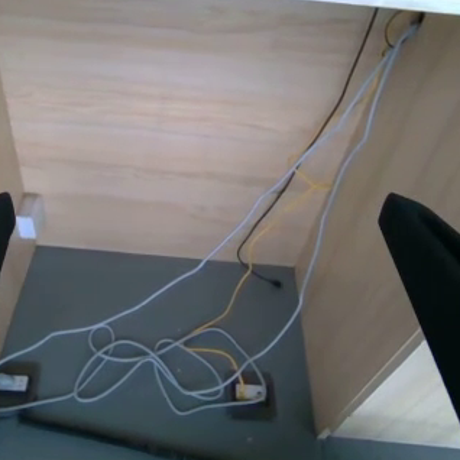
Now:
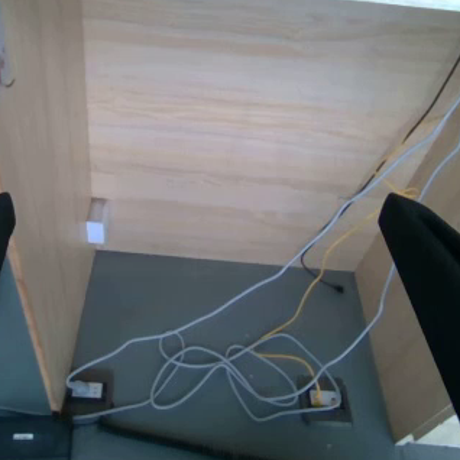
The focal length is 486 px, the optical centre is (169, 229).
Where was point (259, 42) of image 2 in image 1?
[163, 36]
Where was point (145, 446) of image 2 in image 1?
[64, 437]
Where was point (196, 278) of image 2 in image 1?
[132, 273]
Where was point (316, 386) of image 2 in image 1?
[239, 380]
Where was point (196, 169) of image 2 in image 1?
[121, 164]
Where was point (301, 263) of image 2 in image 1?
[237, 258]
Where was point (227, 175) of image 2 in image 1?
[153, 170]
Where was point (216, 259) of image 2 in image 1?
[155, 255]
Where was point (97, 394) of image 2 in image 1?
[22, 387]
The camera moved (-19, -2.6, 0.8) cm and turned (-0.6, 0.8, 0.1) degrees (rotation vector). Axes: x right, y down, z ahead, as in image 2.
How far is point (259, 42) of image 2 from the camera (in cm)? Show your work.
In image 1: (163, 36)
Lens distortion: small
Without the rotation = (163, 36) rotated by (0.6, -0.8, -0.1) degrees = (156, 30)
Disparity in x = 156 - 259 = -103 px
Pixels from centre = 156 - 169 = -13 px
Depth = (focal length · move right - pixels from centre · move ahead) / disparity = (486 · (-19) - (-13) · 0.8) / (-103) = (-9234 - (-10.4)) / (-103) = -9223.6 / (-103) = 89.5 cm
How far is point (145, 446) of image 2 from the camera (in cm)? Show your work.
In image 1: (64, 437)
Lens distortion: small
Without the rotation = (64, 437) rotated by (0.6, -0.8, -0.1) degrees = (58, 432)
Disparity in x = 58 - 145 = -87 px
Pixels from centre = 58 - 169 = -111 px
Depth = (focal length · move right - pixels from centre · move ahead) / disparity = (486 · (-19) - (-111) · 0.8) / (-87) = (-9234 - (-88.8)) / (-87) = -9145.2 / (-87) = 105.1 cm
